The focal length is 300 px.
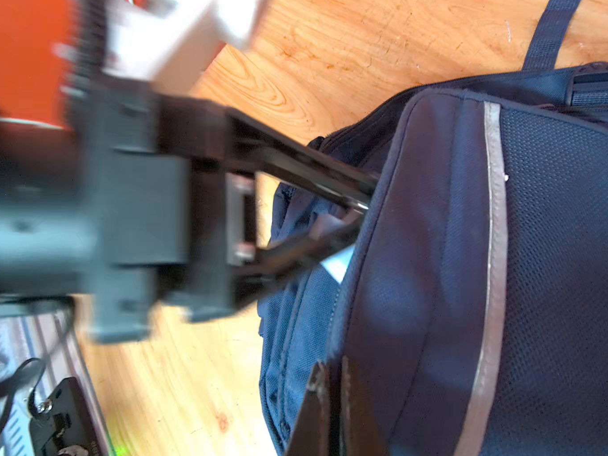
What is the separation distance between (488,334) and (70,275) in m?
0.15

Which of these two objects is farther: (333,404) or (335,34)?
(335,34)

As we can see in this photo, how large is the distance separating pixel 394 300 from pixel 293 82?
0.32m

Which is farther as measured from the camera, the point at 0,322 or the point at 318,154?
the point at 0,322

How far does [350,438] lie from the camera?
0.07m

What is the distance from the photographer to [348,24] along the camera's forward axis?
34.4 centimetres

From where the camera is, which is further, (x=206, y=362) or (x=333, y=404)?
(x=206, y=362)

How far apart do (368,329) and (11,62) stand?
482mm

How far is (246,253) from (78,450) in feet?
1.26

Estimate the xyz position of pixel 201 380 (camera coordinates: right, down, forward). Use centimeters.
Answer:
(-9.9, 14.1, 32.2)

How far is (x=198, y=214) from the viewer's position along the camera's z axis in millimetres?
100

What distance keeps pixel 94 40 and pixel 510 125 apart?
0.624ft

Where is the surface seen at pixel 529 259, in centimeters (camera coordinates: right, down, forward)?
(10.2, 1.3, 12.6)

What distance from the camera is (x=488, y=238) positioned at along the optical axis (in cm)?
12.9

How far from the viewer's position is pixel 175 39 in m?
0.11

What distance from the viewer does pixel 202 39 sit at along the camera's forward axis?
11.8cm

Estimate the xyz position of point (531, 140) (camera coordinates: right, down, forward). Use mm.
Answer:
(123, -44, 146)

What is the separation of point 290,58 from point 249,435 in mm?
386

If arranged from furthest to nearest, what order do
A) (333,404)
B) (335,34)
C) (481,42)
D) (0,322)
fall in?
(0,322), (335,34), (481,42), (333,404)

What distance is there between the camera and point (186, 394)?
32.5 cm

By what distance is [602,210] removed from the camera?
5.31 inches

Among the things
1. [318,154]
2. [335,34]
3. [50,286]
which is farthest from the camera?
[335,34]

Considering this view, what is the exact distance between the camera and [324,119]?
328 millimetres
